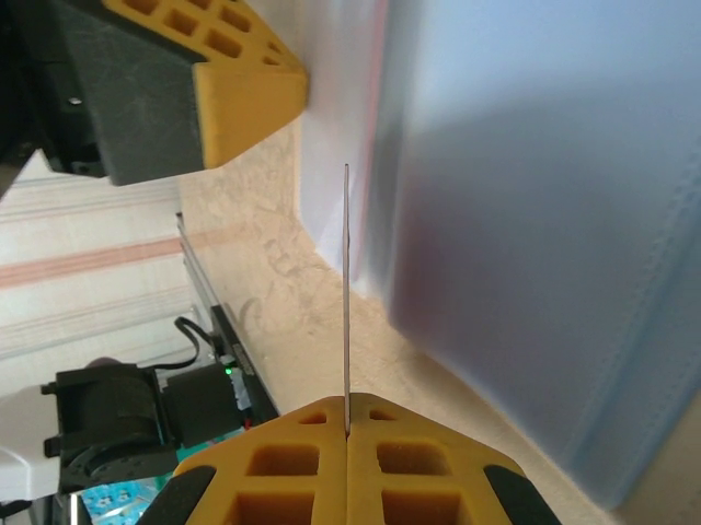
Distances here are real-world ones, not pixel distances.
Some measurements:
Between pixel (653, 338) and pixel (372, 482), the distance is 2.0 in.
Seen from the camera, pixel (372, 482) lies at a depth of 2.4 in.
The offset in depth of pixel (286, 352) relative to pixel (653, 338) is 7.8 in.
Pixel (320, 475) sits 2.4 in from the camera.
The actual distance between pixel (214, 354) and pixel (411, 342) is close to 12.9 in.
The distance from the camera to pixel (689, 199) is 2.5 in.
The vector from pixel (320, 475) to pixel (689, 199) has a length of 2.6 in.
